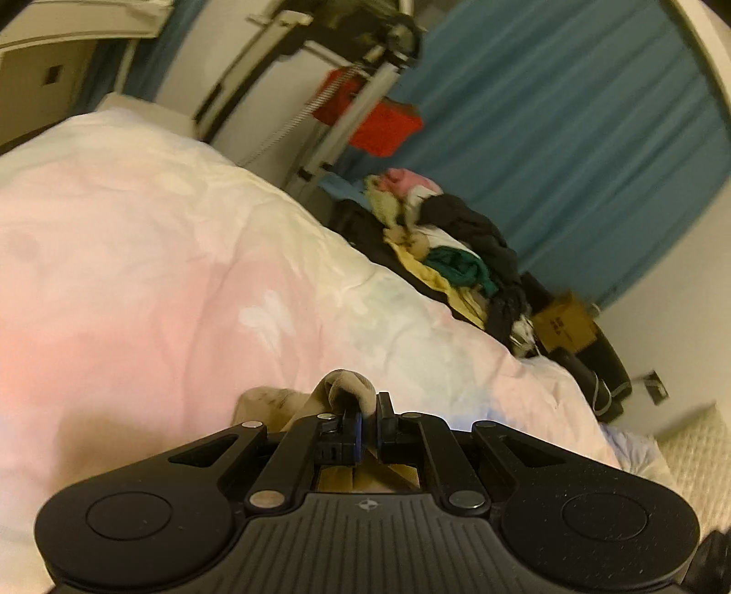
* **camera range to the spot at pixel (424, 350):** 0.47 m
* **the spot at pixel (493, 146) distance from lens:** 1.27 m
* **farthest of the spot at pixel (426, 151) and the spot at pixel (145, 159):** The spot at pixel (426, 151)
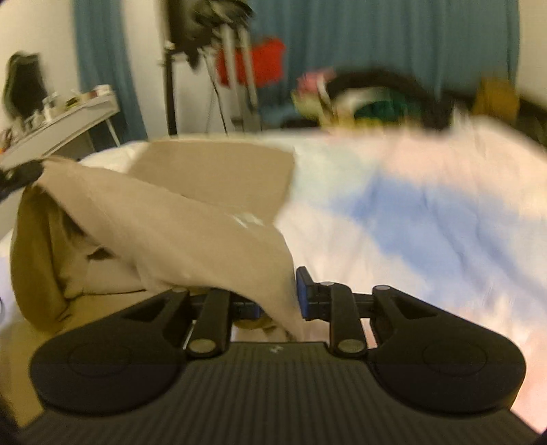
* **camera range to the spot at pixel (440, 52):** 1.02 m
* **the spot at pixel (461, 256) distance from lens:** 0.24 m
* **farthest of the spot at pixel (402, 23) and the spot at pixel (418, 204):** The spot at pixel (402, 23)
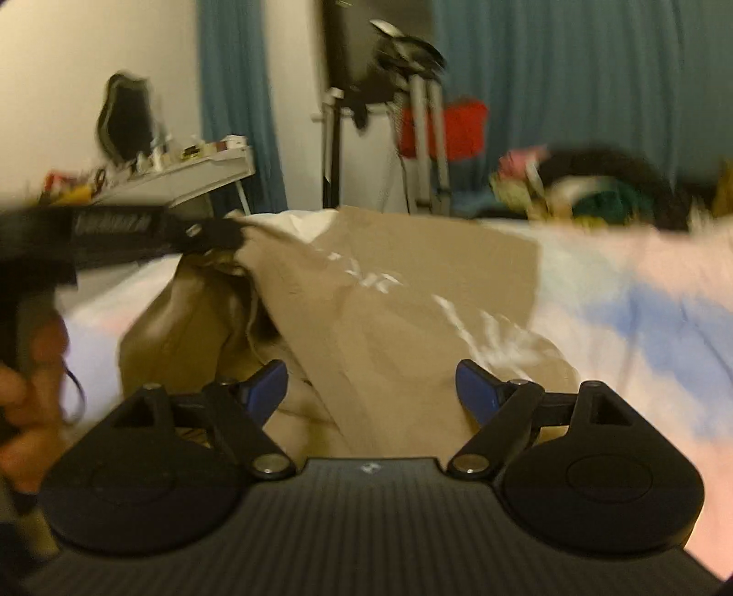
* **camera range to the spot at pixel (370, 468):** 0.06 m
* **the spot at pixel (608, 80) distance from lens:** 0.98 m
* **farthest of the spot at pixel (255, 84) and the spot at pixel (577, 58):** The spot at pixel (255, 84)
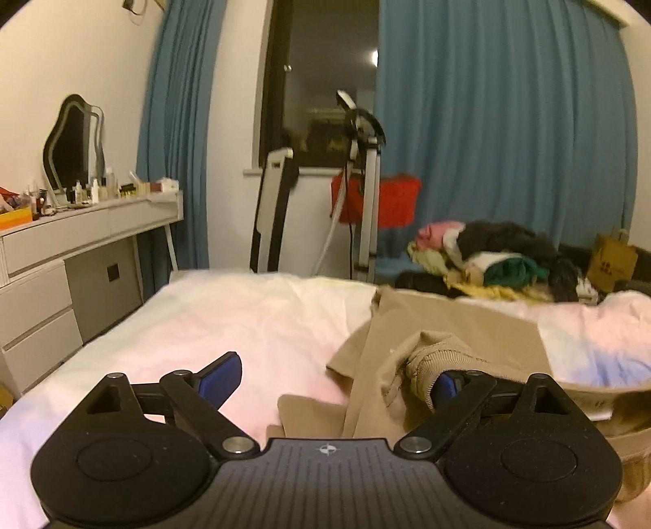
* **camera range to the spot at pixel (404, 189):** 1.08 m
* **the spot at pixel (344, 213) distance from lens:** 1.17 m
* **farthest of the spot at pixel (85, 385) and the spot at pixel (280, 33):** The spot at pixel (280, 33)
